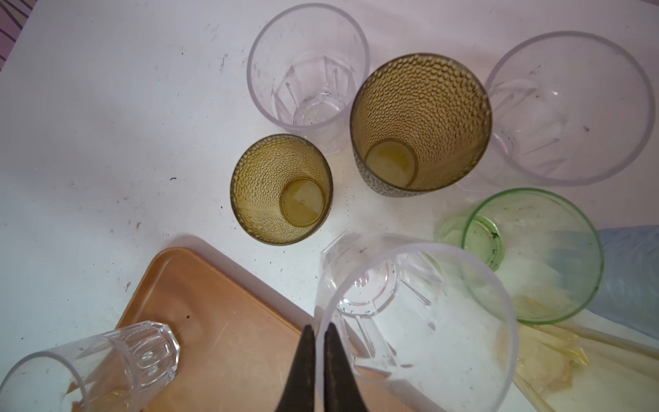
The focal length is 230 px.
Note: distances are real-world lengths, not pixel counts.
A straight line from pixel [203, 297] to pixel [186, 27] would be 11.7 inches long.
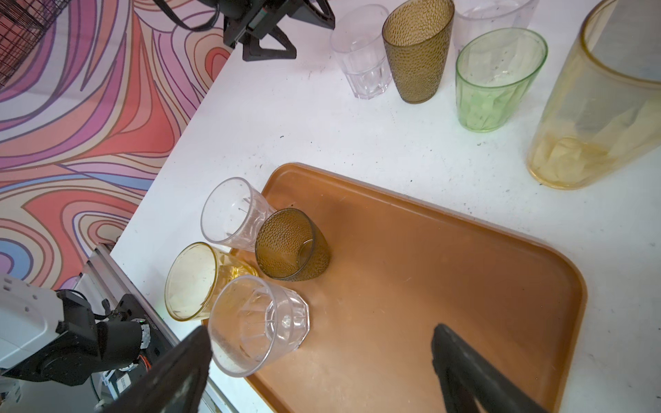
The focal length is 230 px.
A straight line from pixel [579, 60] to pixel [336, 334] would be 11.6 inches long.
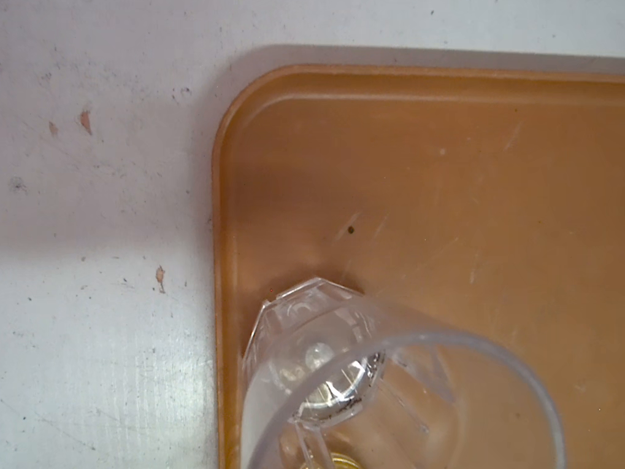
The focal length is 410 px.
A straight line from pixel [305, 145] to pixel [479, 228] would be 3.5 inches long.
